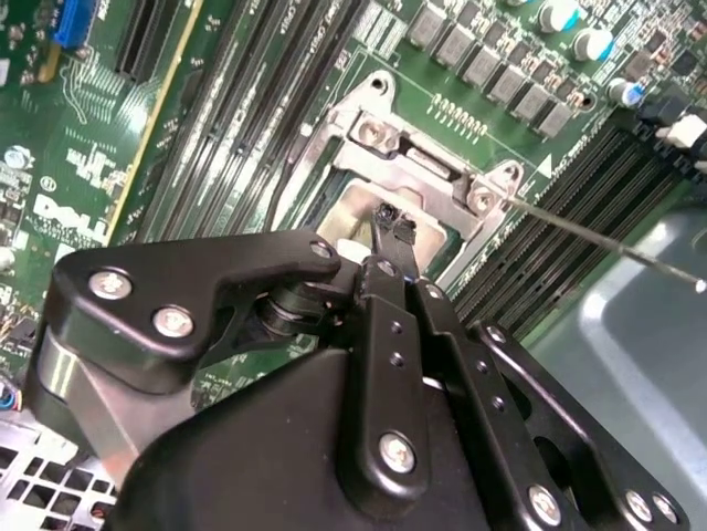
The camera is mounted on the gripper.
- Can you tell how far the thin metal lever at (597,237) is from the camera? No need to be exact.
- It's roughly 12 centimetres from the lens.
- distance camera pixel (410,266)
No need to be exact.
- Looks like 14 centimetres.
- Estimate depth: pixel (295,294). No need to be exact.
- The depth is 11 centimetres.
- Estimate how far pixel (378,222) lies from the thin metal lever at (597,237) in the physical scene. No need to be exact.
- Around 7 centimetres, point to point.
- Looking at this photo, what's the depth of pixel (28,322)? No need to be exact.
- Looks like 18 centimetres.
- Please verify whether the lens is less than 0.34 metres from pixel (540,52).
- yes
